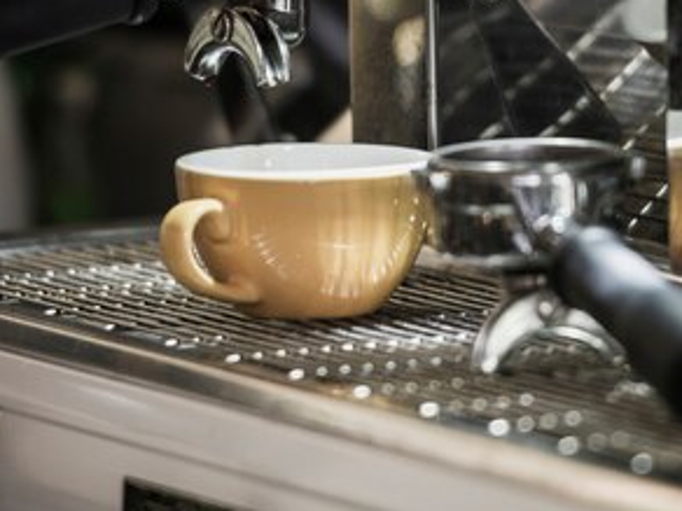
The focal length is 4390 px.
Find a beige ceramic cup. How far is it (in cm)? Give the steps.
Pixel: (295, 227)
Endpoints: (159, 234), (426, 220)
Size in the image = √((426 − 159)² + (234 − 220)²) = 267 px
Physical size ≈ 10.0 cm
Depth = focal length × physical size ÷ size in the image = 4390 × 10.0 ÷ 267 = 164.4 cm
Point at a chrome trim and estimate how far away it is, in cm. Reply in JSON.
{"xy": [253, 390], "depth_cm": 155.4}
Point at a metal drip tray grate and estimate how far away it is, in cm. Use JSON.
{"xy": [440, 381], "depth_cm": 154.7}
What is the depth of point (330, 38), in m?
2.220
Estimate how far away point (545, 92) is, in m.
1.754
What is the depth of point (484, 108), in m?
1.770
